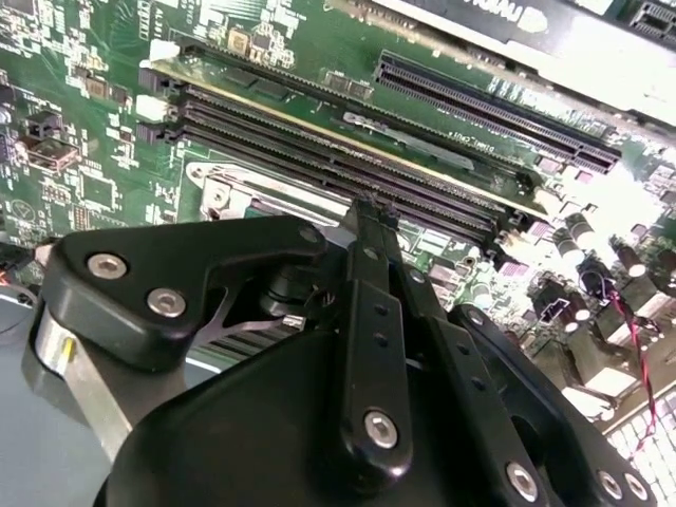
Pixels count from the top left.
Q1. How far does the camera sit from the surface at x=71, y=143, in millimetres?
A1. about 182 millimetres

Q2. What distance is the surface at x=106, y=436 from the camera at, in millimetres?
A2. about 67 millimetres

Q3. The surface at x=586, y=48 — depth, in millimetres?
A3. about 75 millimetres

